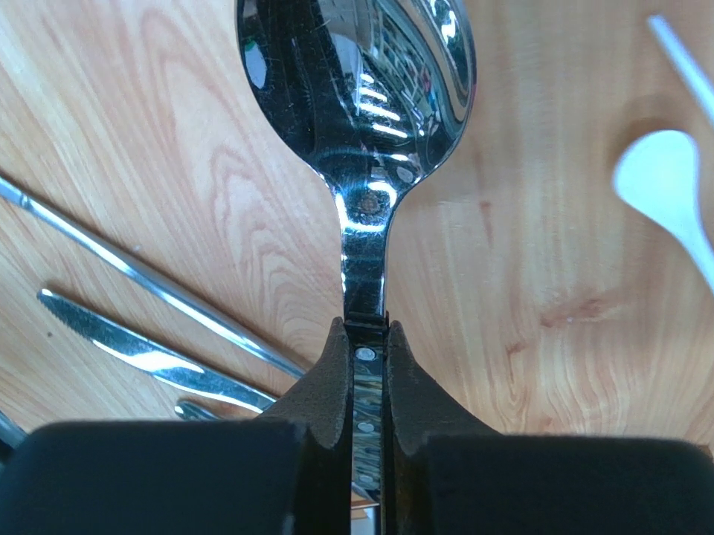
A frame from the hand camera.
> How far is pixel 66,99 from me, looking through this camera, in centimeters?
Estimated at 15.3 cm.
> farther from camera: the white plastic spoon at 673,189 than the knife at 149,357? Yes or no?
no
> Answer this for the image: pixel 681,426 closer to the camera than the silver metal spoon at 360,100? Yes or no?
no
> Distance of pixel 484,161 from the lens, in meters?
I'd say 0.161 m.
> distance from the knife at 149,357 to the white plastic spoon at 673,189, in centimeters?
Just about 22.1 cm.
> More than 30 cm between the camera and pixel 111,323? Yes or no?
no
